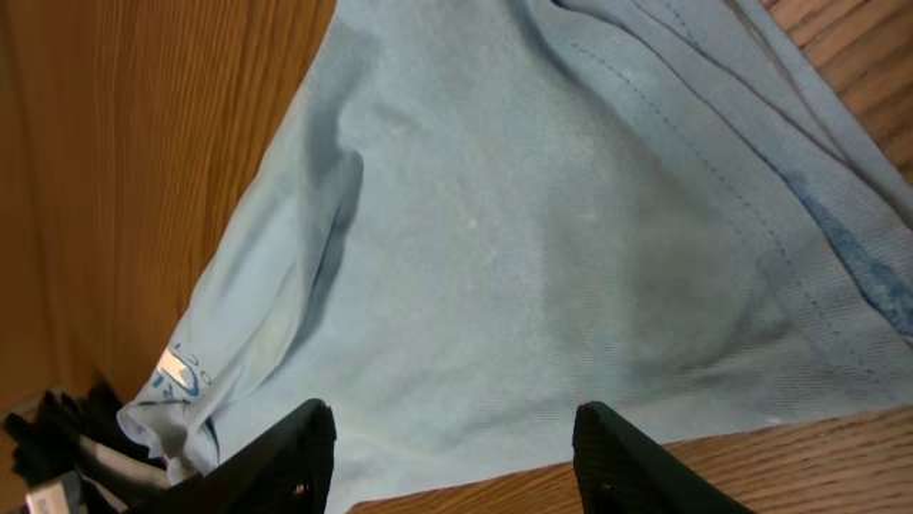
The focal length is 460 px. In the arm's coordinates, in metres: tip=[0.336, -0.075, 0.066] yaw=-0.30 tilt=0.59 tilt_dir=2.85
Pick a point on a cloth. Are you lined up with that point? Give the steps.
Cloth: at (575, 212)
Going straight down, the gripper lands at: (581, 281)
Error right in the image ≈ -0.004 m
Error up in the image ≈ 0.023 m
Image right, in the arm's axes = (cos(yaw), sin(yaw)) = (cos(-0.30), sin(-0.30)) = (0.955, -0.296)
Image up, in the arm's axes = (-sin(yaw), cos(yaw)) = (0.296, 0.955)
Move = error right · image right + error up · image up = -0.004 · (0.955, -0.296) + 0.023 · (0.296, 0.955) = (0.003, 0.023) m
New position = tip + move = (0.336, -0.075) + (0.003, 0.023) = (0.339, -0.052) m
Length of the move = √(0.003² + 0.023²) = 0.023 m
Lined up (within 0.02 m)? 0.023 ≥ 0.02, so no
